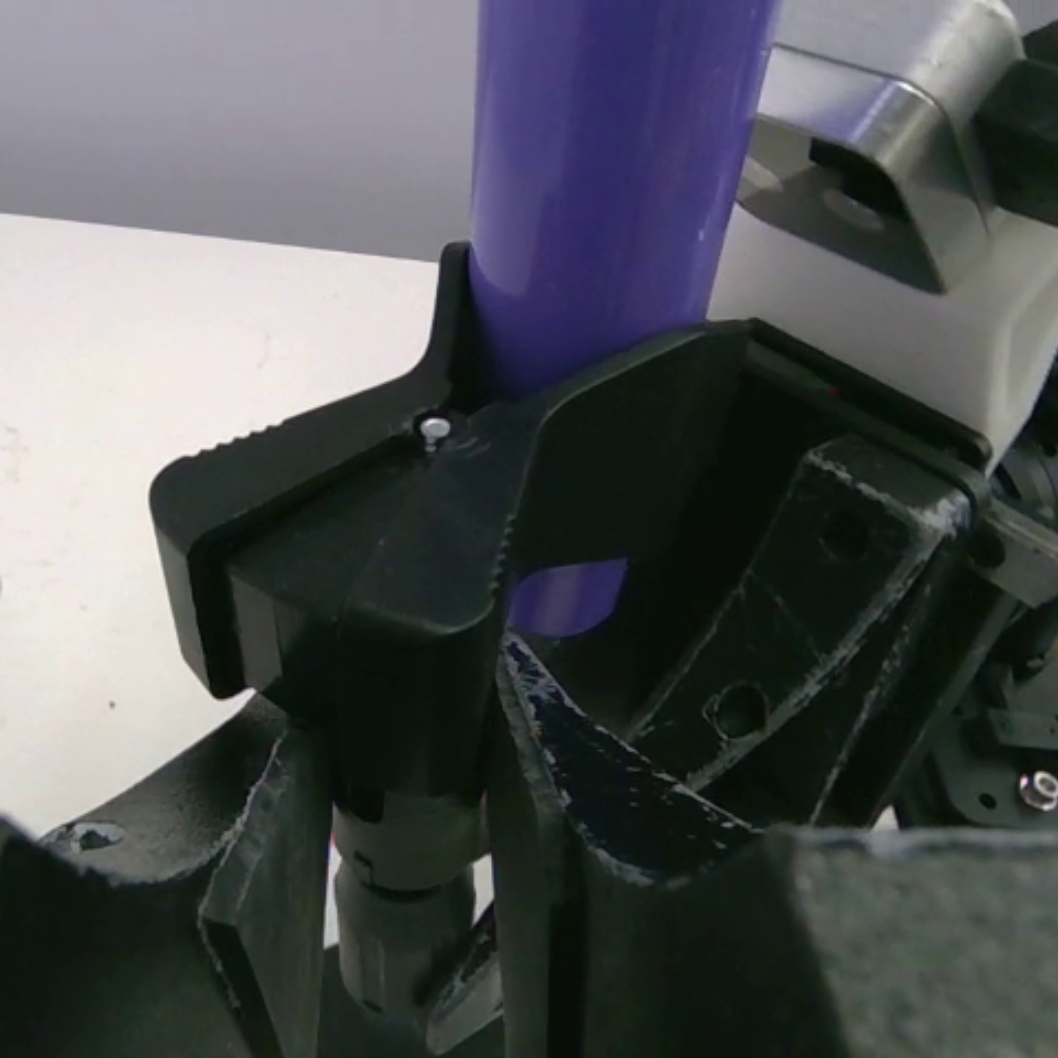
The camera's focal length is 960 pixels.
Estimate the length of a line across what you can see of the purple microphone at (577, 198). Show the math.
Actual size ≈ 3.1 cm
Opposite edges: (472, 198), (732, 198)
Size in pixels = 732 − 472 = 260 px
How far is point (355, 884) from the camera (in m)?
0.135
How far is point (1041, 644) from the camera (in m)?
0.369
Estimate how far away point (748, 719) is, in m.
0.158
